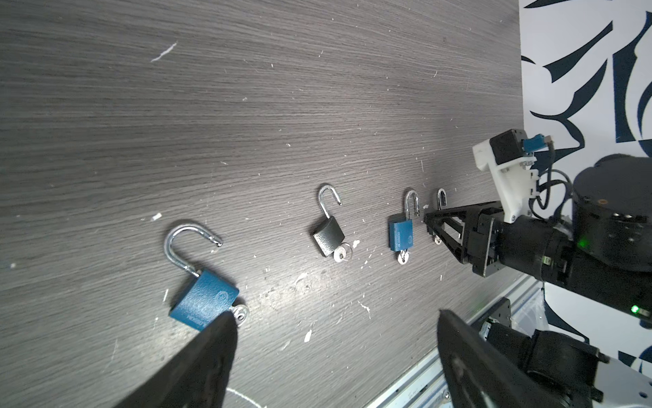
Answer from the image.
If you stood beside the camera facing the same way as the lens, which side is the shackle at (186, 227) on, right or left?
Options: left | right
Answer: left
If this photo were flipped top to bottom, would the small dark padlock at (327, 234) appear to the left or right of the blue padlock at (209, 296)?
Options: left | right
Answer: right
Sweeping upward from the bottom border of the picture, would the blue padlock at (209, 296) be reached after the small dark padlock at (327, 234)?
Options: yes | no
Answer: no
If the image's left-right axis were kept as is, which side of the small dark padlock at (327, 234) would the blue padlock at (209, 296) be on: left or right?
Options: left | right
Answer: left
